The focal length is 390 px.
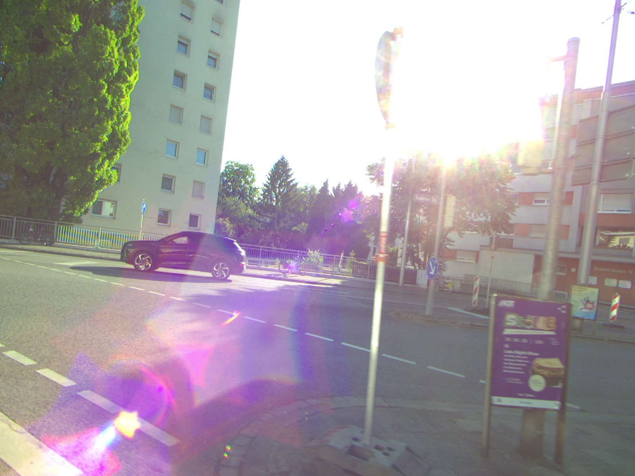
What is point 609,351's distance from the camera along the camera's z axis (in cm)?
946

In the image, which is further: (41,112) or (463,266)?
(463,266)

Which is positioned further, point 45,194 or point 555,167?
point 45,194

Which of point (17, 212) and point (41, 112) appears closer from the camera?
point (41, 112)

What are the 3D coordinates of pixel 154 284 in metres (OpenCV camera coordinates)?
(-4.41, 1.22, 10.44)

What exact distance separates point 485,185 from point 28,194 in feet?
89.6

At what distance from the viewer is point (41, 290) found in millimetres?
7541

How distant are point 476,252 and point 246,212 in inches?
1861

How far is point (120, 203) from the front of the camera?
29.5 meters

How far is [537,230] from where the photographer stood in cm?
3535

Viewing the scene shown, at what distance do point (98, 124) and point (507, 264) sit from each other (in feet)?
108

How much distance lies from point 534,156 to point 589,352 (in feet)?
24.9

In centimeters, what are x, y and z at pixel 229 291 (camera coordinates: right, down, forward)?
(-249, 148, 1101)

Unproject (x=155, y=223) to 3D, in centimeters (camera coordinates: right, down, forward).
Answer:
(-1315, -112, 3145)

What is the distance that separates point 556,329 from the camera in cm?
326

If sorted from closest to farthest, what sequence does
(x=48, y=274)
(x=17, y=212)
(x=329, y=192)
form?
(x=48, y=274), (x=17, y=212), (x=329, y=192)

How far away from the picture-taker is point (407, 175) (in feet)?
76.6

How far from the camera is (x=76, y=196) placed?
21.0 meters

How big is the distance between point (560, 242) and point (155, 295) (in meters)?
7.88

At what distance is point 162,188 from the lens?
32.2m

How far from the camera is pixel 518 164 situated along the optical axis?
144 inches

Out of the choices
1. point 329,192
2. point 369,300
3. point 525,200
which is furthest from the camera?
point 329,192

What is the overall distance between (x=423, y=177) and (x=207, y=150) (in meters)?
19.5
